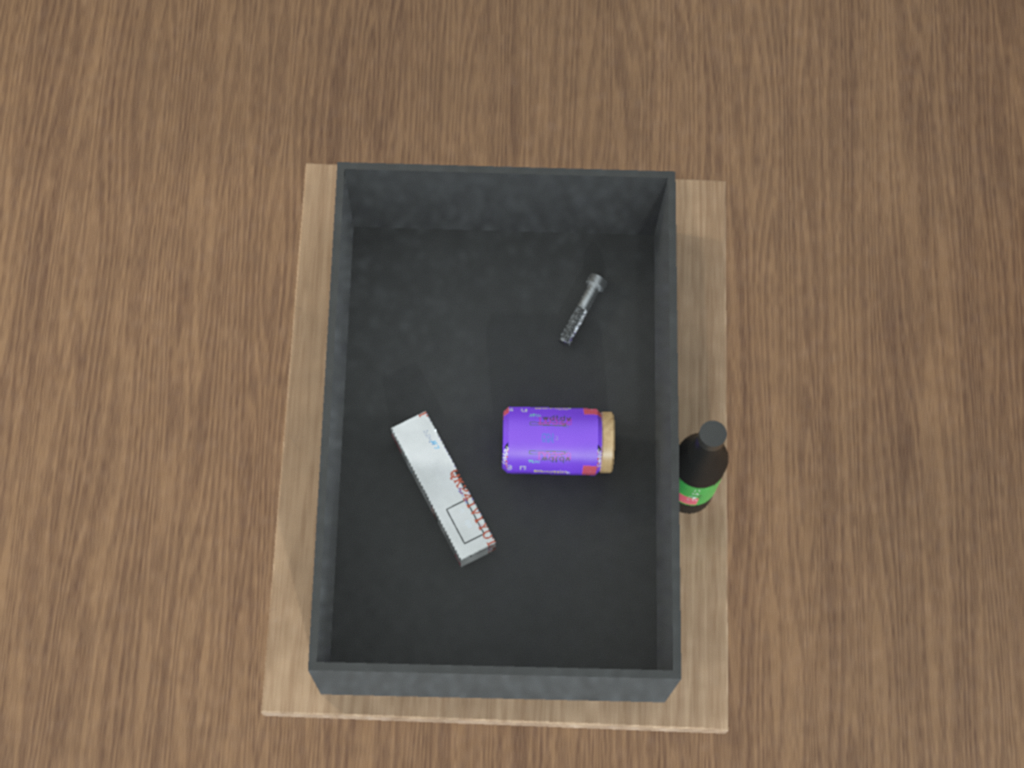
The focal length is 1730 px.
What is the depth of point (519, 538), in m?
2.073
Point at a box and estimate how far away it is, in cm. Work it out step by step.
Position in the image: (443, 489)
Edges: (407, 420), (479, 557)
Size in the image = sqrt((479 - 407)**2 + (557 - 420)**2) = 155 px
Actual size ~ 18.8 cm
Distance from the camera = focal length * actual size / size in the image = 1730 * 18.8 / 155 = 209.8 cm
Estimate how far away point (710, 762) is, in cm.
266.2
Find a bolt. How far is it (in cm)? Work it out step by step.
Position in the image: (582, 307)
Edges: (565, 345), (599, 276)
Size in the image = sqrt((599 - 565)**2 + (345 - 276)**2) = 77 px
Actual size ~ 10.0 cm
Distance from the camera = focal length * actual size / size in the image = 1730 * 10.0 / 77 = 224.7 cm
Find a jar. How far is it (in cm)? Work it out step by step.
Position in the image: (558, 441)
Edges: (503, 439), (614, 442)
Size in the image = sqrt((614 - 503)**2 + (442 - 439)**2) = 111 px
Actual size ~ 13.1 cm
Distance from the camera = focal length * actual size / size in the image = 1730 * 13.1 / 111 = 204.2 cm
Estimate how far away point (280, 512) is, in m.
2.079
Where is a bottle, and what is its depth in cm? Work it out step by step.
Position in the image: (701, 466)
Edges: (679, 467), (726, 467)
Size in the image = 726 - 679 = 47 px
Actual size ~ 5.3 cm
Distance from the camera = focal length * actual size / size in the image = 1730 * 5.3 / 47 = 195.1 cm
